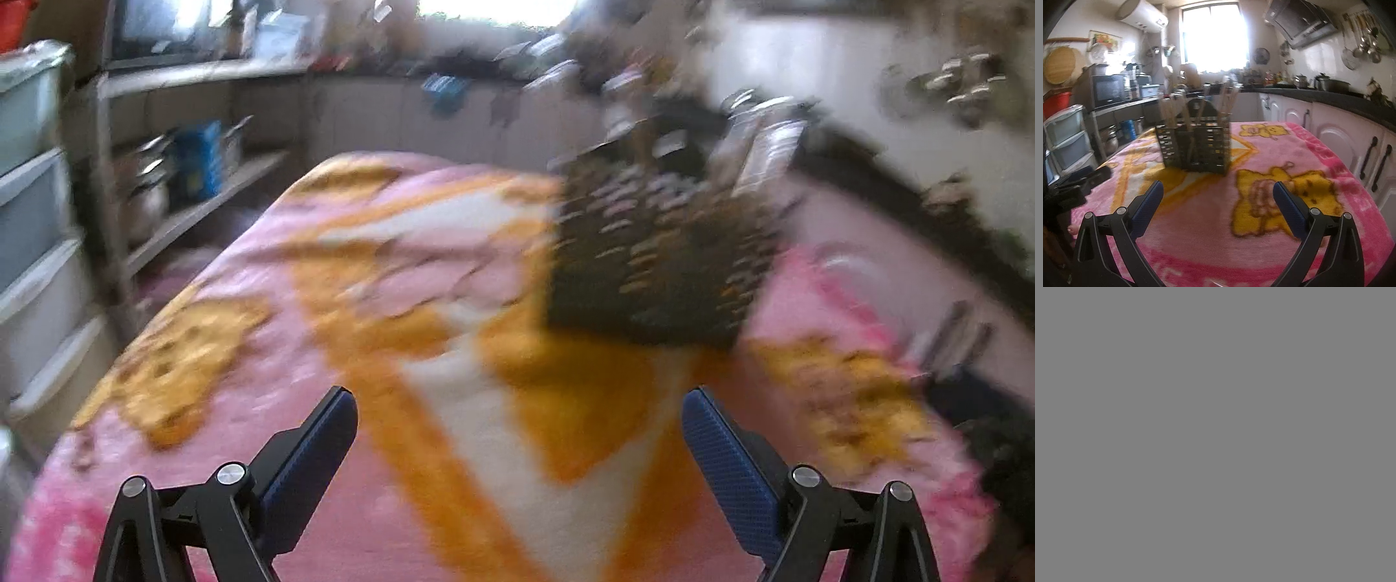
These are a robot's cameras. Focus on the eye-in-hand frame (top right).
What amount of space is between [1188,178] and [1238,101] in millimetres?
1530

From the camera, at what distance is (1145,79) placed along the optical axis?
1460 millimetres

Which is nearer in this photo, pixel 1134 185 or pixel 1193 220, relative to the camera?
pixel 1193 220

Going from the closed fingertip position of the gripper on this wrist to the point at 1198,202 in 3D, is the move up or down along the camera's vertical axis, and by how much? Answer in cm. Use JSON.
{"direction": "down", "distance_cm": 5.8}

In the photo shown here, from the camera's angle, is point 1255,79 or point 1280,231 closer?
point 1280,231

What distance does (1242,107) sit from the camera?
1.664 m

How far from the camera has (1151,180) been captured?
273 mm

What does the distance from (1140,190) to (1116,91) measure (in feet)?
3.489

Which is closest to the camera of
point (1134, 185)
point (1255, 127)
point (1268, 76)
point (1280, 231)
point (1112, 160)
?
point (1280, 231)

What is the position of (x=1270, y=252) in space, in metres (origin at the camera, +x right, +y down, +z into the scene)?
(0.061, 0.126, 0.111)

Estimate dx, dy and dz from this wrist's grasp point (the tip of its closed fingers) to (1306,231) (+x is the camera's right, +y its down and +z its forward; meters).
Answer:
(0.050, 0.013, -0.076)

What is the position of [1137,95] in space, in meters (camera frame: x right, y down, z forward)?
(-0.820, -0.502, 1.125)

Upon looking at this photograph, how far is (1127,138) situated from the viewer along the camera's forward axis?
1.039 m

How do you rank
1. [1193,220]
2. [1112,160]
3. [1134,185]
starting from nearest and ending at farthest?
[1193,220] < [1134,185] < [1112,160]

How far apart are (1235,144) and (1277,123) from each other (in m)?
0.324

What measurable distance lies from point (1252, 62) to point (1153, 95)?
1592 mm

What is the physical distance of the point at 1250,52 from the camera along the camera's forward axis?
179.2 cm

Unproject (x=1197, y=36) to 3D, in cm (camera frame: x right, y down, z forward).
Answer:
(-36.6, -197.1, 183.8)

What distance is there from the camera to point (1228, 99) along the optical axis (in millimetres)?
275

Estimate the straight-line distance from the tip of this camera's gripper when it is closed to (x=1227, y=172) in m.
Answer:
0.157

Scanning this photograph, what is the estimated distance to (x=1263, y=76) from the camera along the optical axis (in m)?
1.861

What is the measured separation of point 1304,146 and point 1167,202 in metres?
0.386

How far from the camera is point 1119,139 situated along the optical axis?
1057mm

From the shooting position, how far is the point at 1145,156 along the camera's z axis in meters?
0.397

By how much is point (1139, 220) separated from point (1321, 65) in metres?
1.508

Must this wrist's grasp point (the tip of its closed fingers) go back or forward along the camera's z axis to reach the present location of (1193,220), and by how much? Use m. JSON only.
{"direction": "forward", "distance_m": 0.045}
